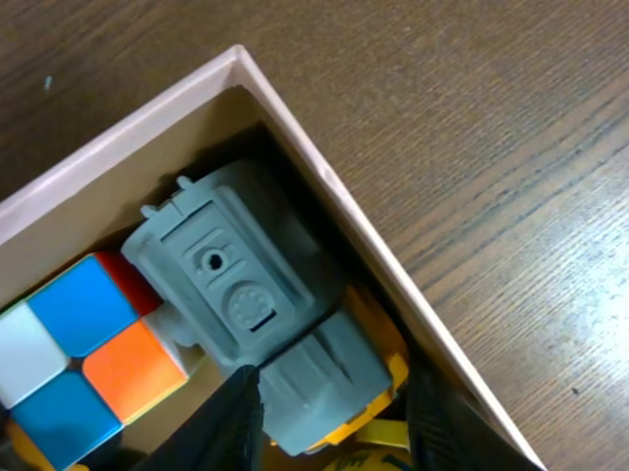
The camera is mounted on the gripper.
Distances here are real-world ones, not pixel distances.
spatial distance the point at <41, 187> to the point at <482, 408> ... 10 cm.
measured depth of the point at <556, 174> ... 19 cm.
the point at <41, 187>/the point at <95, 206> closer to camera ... The point at <41, 187>.
